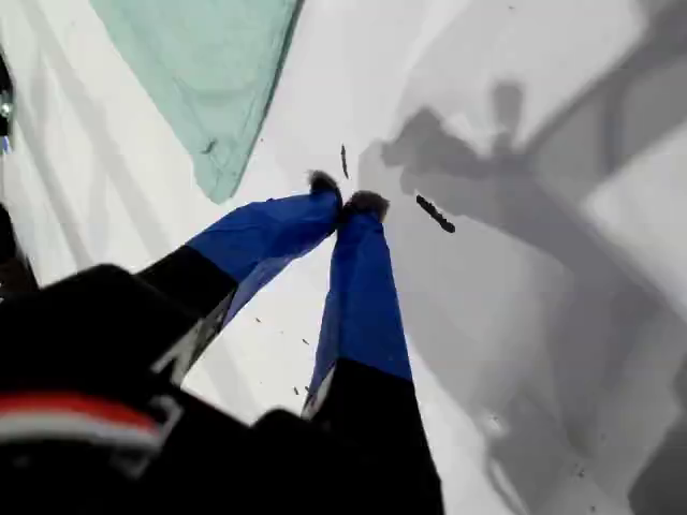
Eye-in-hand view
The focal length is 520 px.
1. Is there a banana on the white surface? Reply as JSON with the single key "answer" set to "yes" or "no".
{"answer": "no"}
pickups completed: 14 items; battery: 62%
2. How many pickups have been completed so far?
14 items have been picked up so far.
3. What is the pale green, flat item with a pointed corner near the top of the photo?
It looks like a piece of pale green cloth.
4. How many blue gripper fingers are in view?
Two fingers
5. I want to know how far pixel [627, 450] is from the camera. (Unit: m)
0.146
